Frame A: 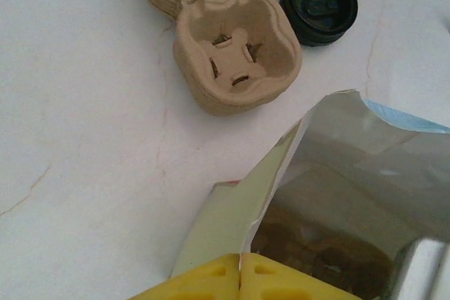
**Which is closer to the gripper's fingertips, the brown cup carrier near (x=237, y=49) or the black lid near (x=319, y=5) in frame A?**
The brown cup carrier.

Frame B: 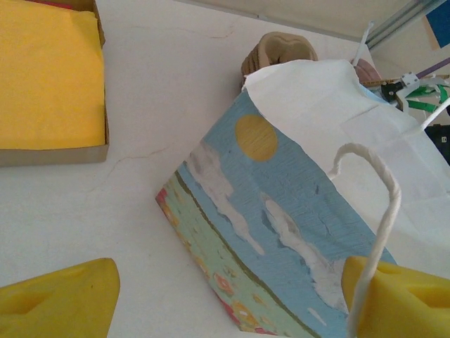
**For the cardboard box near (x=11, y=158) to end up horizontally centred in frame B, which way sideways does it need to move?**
Right.

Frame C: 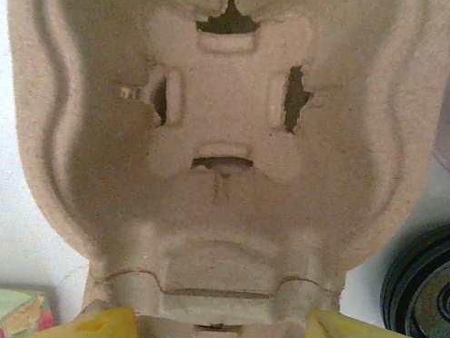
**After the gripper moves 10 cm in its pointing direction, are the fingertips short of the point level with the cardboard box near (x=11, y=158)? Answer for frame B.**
Yes.

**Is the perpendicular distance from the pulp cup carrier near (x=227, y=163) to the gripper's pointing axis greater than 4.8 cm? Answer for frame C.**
No.

